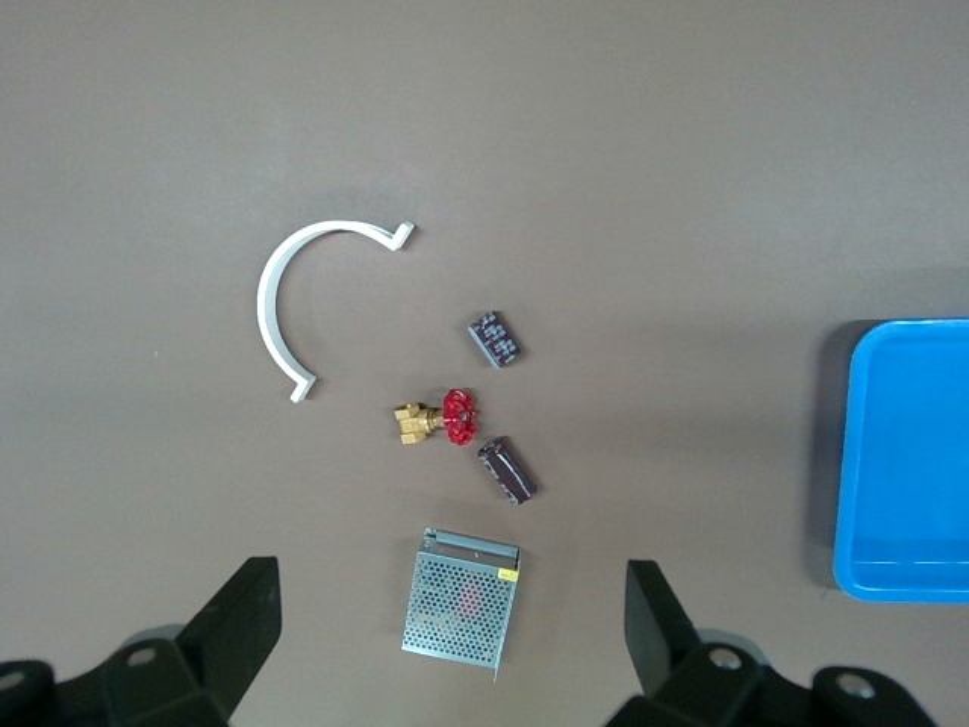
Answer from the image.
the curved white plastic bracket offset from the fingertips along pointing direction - 38.2cm.
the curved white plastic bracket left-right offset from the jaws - 15.8cm to the left.
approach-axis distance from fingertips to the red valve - 37.0cm.
